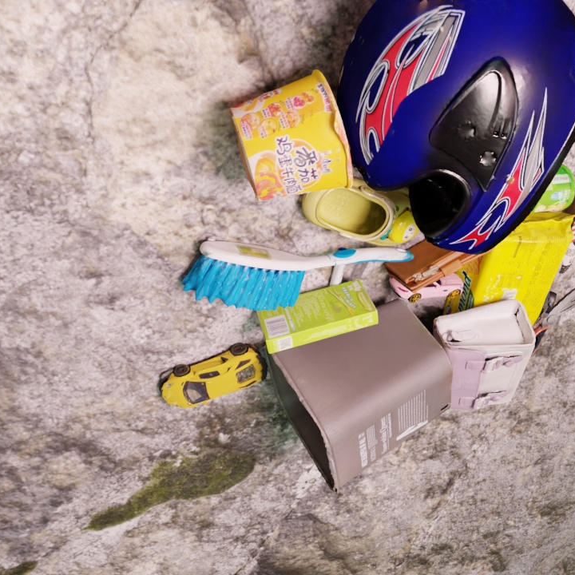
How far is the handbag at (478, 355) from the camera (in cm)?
115.5
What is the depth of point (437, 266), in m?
1.04
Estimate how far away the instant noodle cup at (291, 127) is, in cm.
83.0
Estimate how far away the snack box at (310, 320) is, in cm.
101.6
